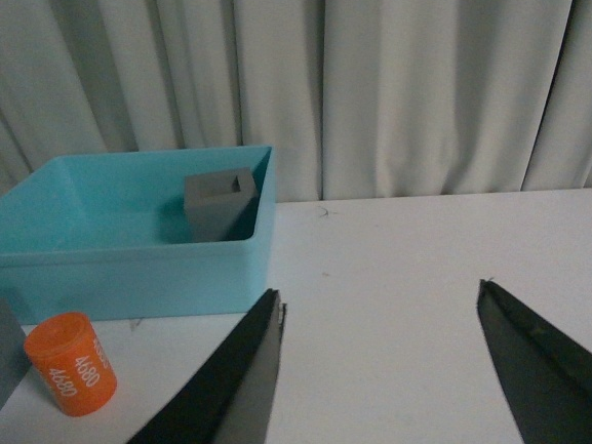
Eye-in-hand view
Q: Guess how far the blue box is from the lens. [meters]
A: Around 0.608m.
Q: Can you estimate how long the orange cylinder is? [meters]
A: It comes to about 0.091m.
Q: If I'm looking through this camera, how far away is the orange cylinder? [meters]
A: 0.318m or so.
